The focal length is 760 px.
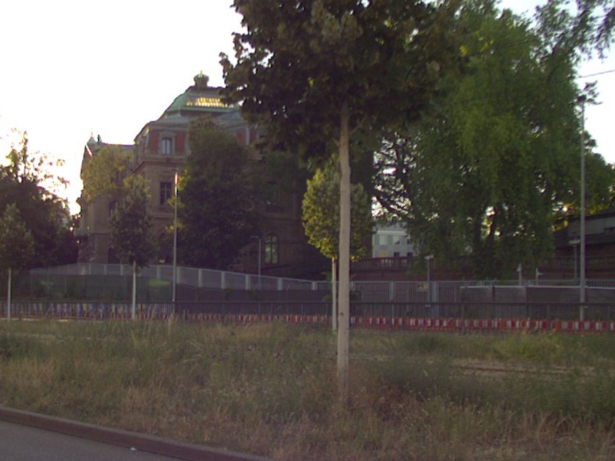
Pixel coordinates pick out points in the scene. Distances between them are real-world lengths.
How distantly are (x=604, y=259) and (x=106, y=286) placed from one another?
36.2 m

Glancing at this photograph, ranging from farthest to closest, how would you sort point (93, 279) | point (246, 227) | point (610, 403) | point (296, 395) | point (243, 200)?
1. point (246, 227)
2. point (243, 200)
3. point (93, 279)
4. point (296, 395)
5. point (610, 403)

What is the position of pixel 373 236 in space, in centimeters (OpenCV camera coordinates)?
(201, 19, 2540)

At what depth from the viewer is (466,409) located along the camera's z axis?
8.05 meters

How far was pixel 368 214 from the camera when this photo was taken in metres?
25.3

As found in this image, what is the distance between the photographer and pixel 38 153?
67.4 meters

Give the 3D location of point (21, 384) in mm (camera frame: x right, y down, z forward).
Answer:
(-4032, 2107, 10232)

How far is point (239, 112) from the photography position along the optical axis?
30.7 ft

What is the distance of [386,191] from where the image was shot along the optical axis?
6727 centimetres

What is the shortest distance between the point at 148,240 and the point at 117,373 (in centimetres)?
2240

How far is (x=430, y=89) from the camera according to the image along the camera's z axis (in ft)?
27.0

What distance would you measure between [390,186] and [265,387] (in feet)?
196

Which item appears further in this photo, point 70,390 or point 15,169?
point 15,169

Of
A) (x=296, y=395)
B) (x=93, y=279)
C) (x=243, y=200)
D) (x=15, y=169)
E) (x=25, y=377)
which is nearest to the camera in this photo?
(x=296, y=395)

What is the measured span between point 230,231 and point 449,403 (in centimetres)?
5930

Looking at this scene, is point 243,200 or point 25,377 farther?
point 243,200

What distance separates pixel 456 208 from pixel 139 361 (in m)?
44.5

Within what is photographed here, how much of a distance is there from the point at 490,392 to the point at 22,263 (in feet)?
108

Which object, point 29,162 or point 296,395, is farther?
point 29,162

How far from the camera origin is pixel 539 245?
50744mm

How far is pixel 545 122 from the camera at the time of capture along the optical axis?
51.4 m

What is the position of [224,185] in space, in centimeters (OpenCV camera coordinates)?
(-668, -346, 6118)

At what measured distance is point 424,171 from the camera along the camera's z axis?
54823 mm
